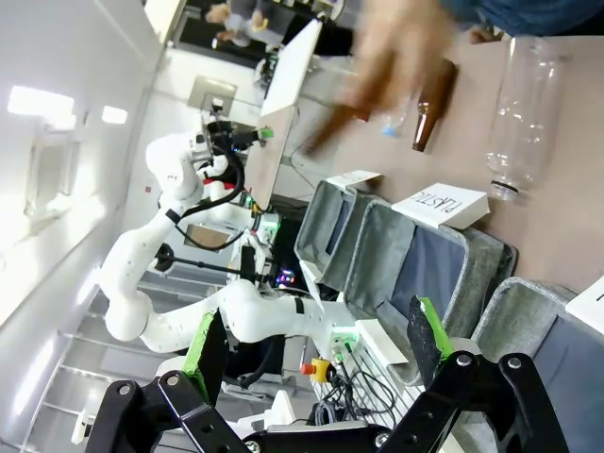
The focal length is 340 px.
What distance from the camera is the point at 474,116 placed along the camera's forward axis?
20.65 inches

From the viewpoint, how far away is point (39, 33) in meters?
1.720

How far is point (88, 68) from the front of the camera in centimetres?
270.6

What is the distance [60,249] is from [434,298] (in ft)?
11.700

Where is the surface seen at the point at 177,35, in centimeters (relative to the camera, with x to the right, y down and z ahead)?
(-203.9, -323.3, 473.4)

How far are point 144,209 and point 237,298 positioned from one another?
16.568 ft

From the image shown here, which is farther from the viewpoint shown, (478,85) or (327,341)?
(327,341)

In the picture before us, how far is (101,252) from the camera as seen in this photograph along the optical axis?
13.792ft

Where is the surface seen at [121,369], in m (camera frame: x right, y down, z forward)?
(-1.957, 1.474, 3.161)

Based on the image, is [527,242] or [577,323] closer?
[577,323]

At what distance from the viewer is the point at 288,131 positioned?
184.8cm

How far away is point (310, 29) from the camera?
1.782 m

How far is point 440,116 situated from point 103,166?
4.244 meters

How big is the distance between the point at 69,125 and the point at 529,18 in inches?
137.38

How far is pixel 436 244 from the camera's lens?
56.6 centimetres

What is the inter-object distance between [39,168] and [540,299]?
324.8 centimetres

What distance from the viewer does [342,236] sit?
70.7 centimetres

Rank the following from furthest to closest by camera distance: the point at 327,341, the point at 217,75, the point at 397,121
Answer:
the point at 217,75
the point at 327,341
the point at 397,121

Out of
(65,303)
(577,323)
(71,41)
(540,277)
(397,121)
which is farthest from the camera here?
(65,303)

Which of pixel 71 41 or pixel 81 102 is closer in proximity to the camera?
pixel 71 41

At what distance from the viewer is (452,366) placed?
92 millimetres

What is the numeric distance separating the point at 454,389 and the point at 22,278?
3230mm

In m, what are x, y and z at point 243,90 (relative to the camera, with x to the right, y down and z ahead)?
(-0.981, -2.356, 5.295)
